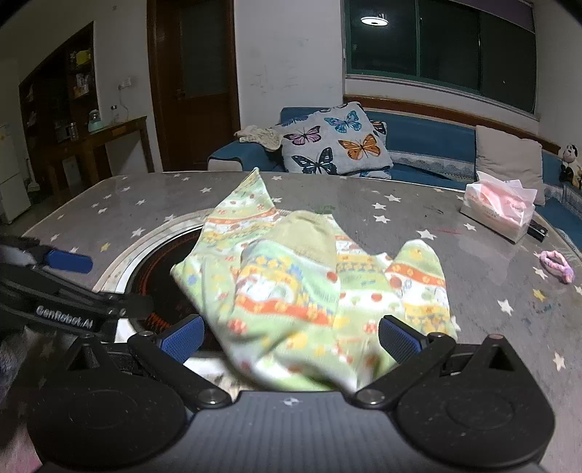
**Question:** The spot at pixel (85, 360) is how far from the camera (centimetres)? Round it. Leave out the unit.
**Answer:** 7

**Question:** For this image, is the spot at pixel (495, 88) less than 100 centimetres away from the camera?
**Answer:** No.

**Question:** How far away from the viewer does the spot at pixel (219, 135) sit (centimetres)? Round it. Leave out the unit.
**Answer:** 212

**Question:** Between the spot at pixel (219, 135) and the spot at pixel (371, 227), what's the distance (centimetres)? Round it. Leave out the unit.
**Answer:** 212

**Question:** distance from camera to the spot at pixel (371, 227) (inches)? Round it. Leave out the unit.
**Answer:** 14

